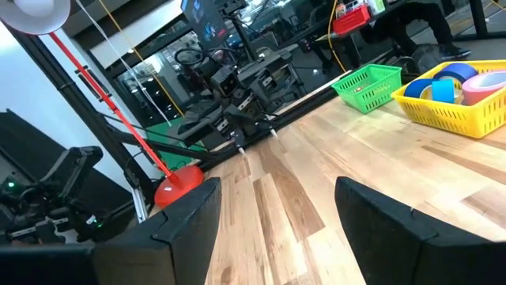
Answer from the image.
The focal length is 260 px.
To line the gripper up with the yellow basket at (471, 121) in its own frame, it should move 25 cm to the right and 3 cm down.
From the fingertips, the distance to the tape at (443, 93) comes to 36 cm.
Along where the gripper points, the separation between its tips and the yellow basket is 21 cm.
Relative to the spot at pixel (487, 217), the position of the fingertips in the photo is higher.
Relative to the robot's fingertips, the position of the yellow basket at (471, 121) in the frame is higher.
